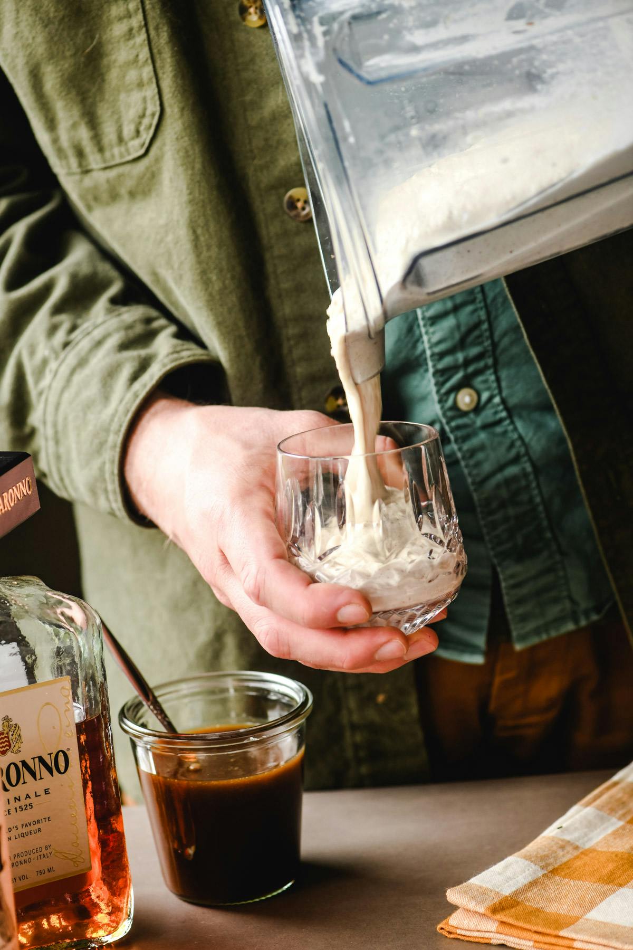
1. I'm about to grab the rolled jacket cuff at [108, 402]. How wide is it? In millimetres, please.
107 millimetres
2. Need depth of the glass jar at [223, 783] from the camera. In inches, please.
24.8 inches
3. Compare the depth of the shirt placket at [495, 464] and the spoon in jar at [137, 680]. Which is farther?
the shirt placket
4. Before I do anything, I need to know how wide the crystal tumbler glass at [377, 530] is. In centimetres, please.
7.4 centimetres
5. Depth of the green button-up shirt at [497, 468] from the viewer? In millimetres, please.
775 millimetres
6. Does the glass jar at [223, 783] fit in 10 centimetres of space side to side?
yes
